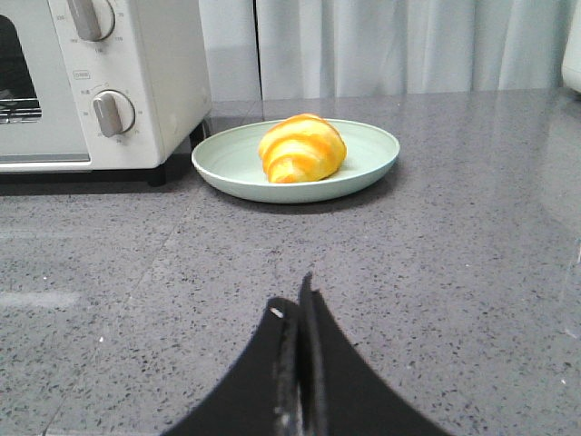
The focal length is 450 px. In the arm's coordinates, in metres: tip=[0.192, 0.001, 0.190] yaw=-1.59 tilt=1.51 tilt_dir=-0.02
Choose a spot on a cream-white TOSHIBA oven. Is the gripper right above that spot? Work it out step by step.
Cream-white TOSHIBA oven: at (105, 88)
Spot straight below the gripper: below the picture
Offset right in the picture ~ -0.151 m
Offset up in the picture ~ 0.280 m
Picture right, in the arm's axes = (cos(yaw), sin(yaw)) = (cos(-1.59), sin(-1.59)) = (-0.019, -1.000)
Picture up, in the arm's axes = (-sin(yaw), cos(yaw)) = (1.000, -0.019)
Move = offset right * picture right + offset up * picture up = -0.151 * (-0.019, -1.000) + 0.280 * (1.000, -0.019) = (0.283, 0.146) m
Goal = tip + move = (0.192, 0.001) + (0.283, 0.146) = (0.475, 0.147) m
Distance to move = sqrt(0.283**2 + 0.146**2) = 0.318 m
Lined up (within 0.02 m)? 0.318 >= 0.02, so no
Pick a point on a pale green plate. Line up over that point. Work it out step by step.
Pale green plate: at (227, 159)
Spot straight below the gripper: below the picture
Offset right in the picture ~ -0.074 m
Offset up in the picture ~ 0.346 m
Picture right, in the arm's axes = (cos(yaw), sin(yaw)) = (cos(-1.59), sin(-1.59)) = (-0.019, -1.000)
Picture up, in the arm's axes = (-sin(yaw), cos(yaw)) = (1.000, -0.019)
Move = offset right * picture right + offset up * picture up = -0.074 * (-0.019, -1.000) + 0.346 * (1.000, -0.019) = (0.347, 0.067) m
Goal = tip + move = (0.192, 0.001) + (0.347, 0.067) = (0.539, 0.068) m
Distance to move = sqrt(0.347**2 + 0.067**2) = 0.353 m
Lined up to begin with (within 0.02 m)? 0.353 >= 0.02, so no
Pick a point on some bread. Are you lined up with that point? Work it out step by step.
Bread: at (303, 149)
Spot straight below the gripper: below the picture
Offset right in the picture ~ 0.006 m
Offset up in the picture ~ 0.286 m
Picture right, in the arm's axes = (cos(yaw), sin(yaw)) = (cos(-1.59), sin(-1.59)) = (-0.019, -1.000)
Picture up, in the arm's axes = (-sin(yaw), cos(yaw)) = (1.000, -0.019)
Move = offset right * picture right + offset up * picture up = 0.006 * (-0.019, -1.000) + 0.286 * (1.000, -0.019) = (0.286, -0.011) m
Goal = tip + move = (0.192, 0.001) + (0.286, -0.011) = (0.478, -0.010) m
Distance to move = sqrt(0.286**2 + (-0.011)**2) = 0.286 m
Lined up (within 0.02 m)? 0.286 >= 0.02, so no
